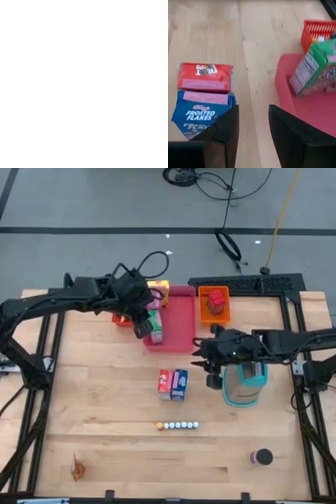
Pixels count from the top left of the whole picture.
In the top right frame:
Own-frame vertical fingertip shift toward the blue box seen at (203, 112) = down
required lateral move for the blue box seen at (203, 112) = left
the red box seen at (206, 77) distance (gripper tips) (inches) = 4.2
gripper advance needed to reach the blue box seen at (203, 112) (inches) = 2.2
